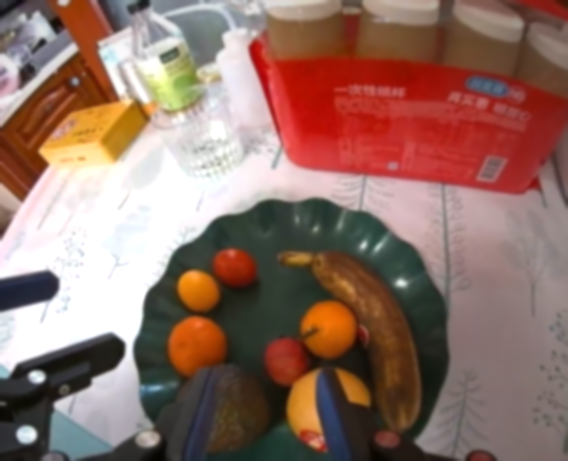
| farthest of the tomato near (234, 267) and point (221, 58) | point (221, 58) |
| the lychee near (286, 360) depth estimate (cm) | 20 |
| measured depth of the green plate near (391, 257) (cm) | 25 |
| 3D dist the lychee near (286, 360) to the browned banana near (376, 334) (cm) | 6 |
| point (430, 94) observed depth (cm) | 22 |
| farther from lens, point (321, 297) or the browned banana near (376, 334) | point (321, 297) |
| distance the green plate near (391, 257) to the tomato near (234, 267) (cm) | 13 |
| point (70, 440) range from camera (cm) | 21 |
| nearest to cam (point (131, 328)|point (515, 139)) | point (515, 139) |
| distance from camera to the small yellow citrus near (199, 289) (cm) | 25 |
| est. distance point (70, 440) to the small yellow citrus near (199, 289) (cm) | 21 |
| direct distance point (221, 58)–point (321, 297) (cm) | 29 |
